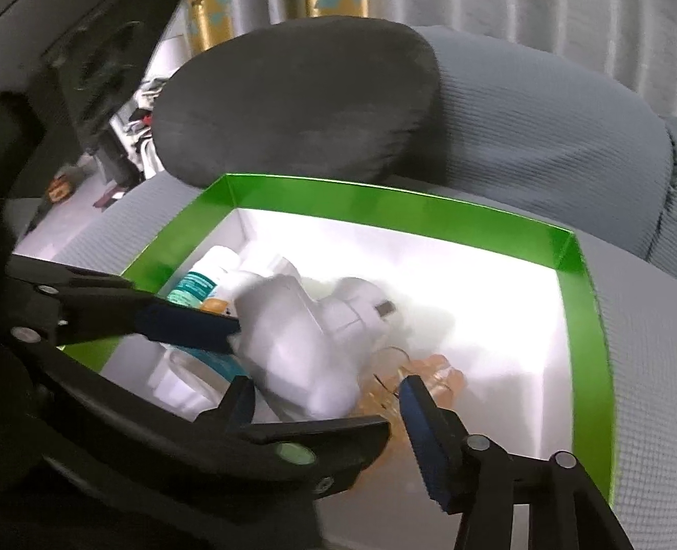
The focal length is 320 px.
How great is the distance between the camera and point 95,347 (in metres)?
0.144

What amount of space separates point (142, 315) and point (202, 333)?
0.099 feet

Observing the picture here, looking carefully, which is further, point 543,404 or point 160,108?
point 160,108

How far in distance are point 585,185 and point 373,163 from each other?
0.298 m

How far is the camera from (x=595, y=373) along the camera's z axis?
0.108 m

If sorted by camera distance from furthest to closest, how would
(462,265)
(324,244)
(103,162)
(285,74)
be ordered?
(103,162) > (285,74) > (324,244) > (462,265)

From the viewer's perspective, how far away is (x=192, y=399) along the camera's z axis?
0.174 metres

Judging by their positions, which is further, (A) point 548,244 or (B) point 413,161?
(B) point 413,161

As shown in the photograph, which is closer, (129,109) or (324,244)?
(324,244)

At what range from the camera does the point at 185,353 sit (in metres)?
0.143

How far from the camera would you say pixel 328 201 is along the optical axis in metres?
0.225

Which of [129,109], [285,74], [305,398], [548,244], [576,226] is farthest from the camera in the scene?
[129,109]

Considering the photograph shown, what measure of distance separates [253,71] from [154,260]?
27.5 centimetres

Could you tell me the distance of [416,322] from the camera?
0.208 metres

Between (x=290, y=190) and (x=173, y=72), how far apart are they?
22.21 inches

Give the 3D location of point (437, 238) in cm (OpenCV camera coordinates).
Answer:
(6.9, -2.6, 21.3)

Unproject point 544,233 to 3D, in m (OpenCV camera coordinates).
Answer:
(0.136, -0.030, 0.176)

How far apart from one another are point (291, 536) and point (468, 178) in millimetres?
421

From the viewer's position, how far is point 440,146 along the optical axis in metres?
0.372

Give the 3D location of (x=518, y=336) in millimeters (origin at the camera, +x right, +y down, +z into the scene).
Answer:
(128, 41, 194)

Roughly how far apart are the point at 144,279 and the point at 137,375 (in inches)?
2.65

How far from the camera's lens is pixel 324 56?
0.290 metres

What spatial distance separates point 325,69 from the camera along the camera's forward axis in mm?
281
